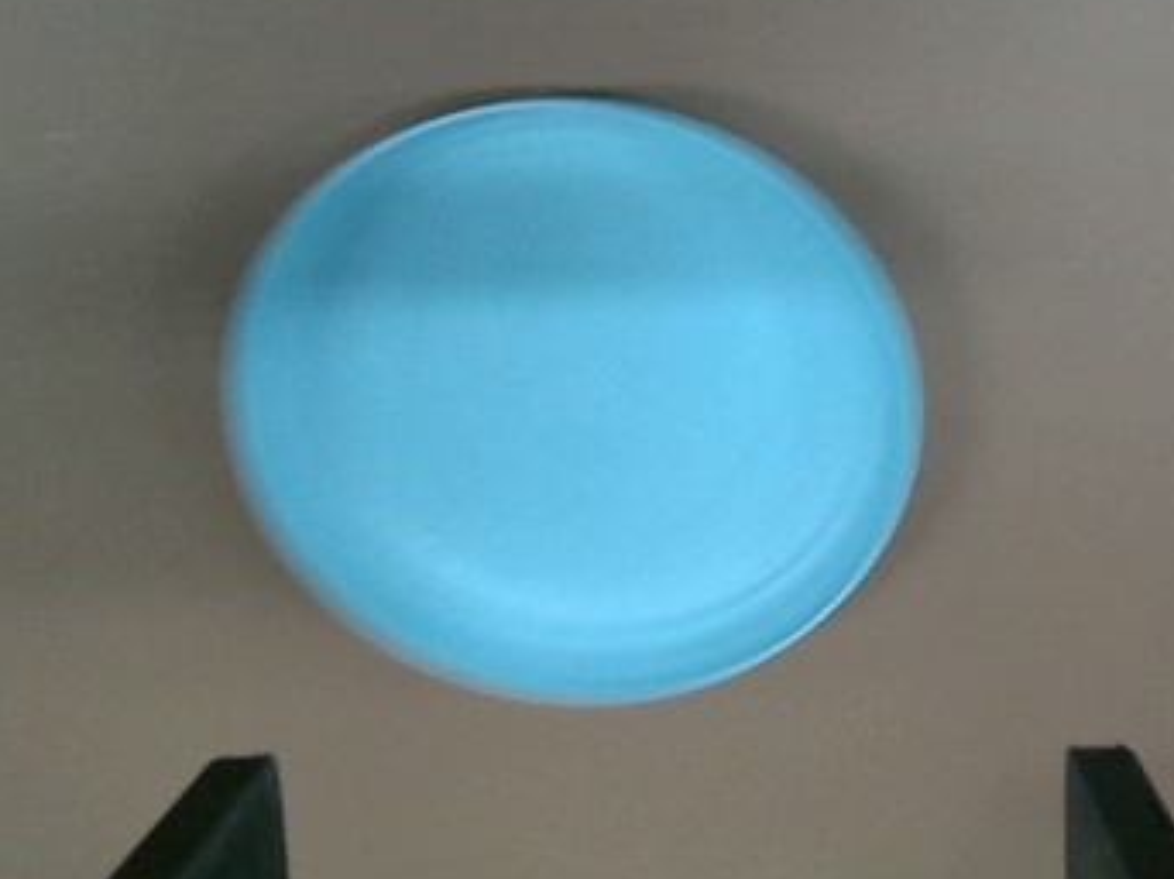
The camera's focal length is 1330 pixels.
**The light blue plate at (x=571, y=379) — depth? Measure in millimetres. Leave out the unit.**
408

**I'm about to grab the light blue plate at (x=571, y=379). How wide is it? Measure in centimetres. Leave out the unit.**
21.2

